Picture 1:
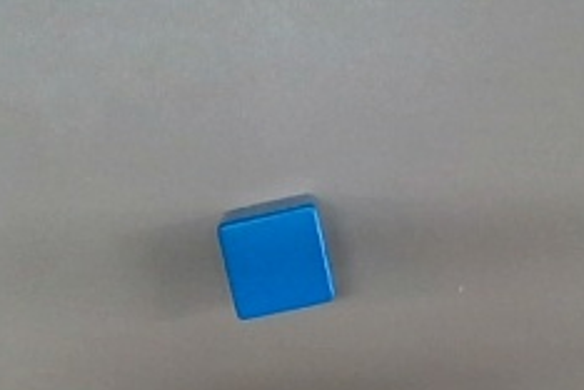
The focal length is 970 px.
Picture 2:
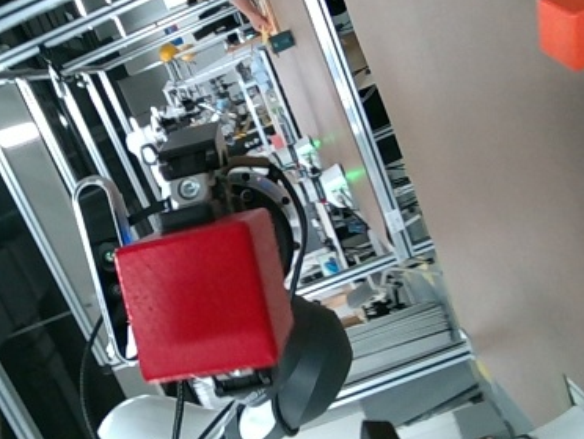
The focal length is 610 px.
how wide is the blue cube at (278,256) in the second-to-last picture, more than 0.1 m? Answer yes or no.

no

